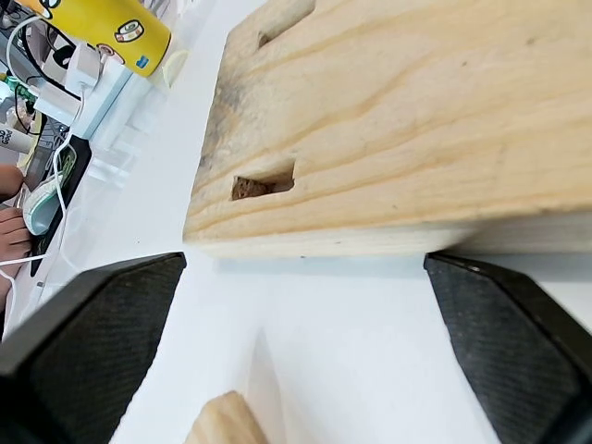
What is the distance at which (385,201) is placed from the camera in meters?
0.07

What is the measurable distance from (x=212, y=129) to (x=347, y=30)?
0.243 feet

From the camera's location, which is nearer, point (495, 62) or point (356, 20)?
point (495, 62)

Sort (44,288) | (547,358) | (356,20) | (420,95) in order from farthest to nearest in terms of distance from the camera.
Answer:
(44,288)
(356,20)
(420,95)
(547,358)

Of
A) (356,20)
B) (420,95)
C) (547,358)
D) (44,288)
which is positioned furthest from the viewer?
(44,288)

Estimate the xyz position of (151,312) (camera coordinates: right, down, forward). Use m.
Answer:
(-0.041, 0.019, 0.077)

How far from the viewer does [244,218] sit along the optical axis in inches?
4.15

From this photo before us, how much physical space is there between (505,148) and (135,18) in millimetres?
400

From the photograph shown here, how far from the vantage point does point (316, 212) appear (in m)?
0.09

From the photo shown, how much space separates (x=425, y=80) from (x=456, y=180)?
0.03 m

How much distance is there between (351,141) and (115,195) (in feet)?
0.98

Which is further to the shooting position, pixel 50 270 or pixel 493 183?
pixel 50 270

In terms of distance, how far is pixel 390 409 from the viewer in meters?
0.09

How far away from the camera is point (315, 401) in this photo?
100 millimetres

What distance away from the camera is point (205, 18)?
27.2cm

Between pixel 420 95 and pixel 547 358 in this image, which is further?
pixel 420 95

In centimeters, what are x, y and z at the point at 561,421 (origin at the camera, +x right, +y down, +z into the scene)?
(4.5, 3.1, 4.7)

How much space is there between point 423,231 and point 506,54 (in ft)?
0.15

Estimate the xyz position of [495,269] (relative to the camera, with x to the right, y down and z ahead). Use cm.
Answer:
(4.5, 0.7, 6.6)

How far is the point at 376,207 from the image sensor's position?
7.6 centimetres

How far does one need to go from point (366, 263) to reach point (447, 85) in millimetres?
59

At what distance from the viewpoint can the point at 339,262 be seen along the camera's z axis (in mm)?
112

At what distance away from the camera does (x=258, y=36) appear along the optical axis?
0.451 feet
